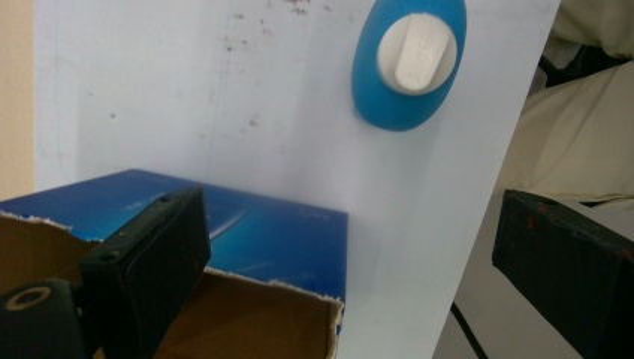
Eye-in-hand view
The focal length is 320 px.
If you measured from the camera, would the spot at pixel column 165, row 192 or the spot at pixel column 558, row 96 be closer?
The spot at pixel column 165, row 192.
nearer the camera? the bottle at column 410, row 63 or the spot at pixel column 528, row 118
The bottle at column 410, row 63.
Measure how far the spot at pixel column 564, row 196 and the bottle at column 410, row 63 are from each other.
43.9 cm.
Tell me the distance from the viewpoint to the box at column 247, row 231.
25.8 cm.
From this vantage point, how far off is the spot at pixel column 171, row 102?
34.3 cm.
